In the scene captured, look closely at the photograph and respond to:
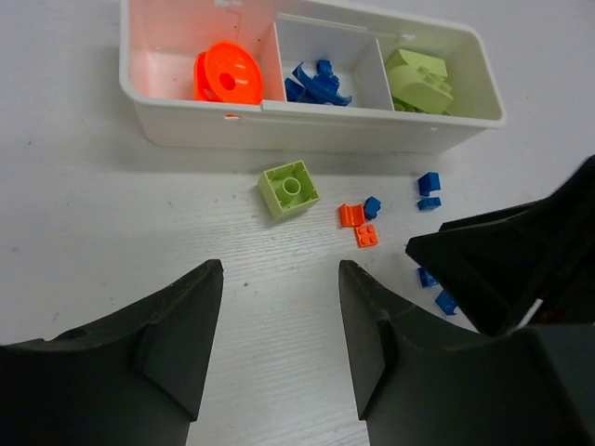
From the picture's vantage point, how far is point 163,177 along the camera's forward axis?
0.806ft

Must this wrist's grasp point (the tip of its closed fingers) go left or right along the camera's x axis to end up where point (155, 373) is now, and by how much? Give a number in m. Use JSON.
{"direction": "left", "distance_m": 0.026}

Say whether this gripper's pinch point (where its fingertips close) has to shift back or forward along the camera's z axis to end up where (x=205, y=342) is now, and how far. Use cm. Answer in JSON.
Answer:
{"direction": "back", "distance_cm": 2.6}

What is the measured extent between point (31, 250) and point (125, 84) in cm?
11.1

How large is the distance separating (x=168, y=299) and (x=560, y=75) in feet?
1.755

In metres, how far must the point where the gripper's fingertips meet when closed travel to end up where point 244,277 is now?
0.100

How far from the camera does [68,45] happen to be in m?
0.252

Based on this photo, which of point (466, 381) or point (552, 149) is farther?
point (552, 149)

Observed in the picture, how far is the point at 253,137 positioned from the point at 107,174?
98 mm

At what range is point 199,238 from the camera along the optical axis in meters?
0.241

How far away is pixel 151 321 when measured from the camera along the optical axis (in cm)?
8.3

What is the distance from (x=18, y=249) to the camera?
8.12 inches

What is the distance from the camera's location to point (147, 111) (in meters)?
0.202

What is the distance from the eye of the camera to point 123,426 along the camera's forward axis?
0.225 feet

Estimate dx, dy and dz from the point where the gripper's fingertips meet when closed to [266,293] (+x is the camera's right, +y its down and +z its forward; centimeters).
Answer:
(-1.7, 2.7, 9.6)

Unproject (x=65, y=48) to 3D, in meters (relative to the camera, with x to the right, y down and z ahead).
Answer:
(-0.163, -0.125, 0.251)

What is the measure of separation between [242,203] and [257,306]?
72mm

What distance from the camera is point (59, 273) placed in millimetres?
209

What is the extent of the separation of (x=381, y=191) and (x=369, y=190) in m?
0.011

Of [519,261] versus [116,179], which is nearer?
[519,261]

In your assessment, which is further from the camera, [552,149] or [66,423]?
[552,149]

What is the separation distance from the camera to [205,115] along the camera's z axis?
0.699ft

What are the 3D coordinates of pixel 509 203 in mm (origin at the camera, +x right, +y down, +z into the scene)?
(200, -23, 345)

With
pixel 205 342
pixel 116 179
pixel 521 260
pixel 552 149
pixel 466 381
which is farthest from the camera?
pixel 552 149

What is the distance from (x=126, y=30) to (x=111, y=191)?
3.78 inches

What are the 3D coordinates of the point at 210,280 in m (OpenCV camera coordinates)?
(-0.031, 0.018, 0.128)

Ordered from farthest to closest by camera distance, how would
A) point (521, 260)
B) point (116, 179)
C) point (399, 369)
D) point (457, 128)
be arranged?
point (457, 128)
point (116, 179)
point (521, 260)
point (399, 369)
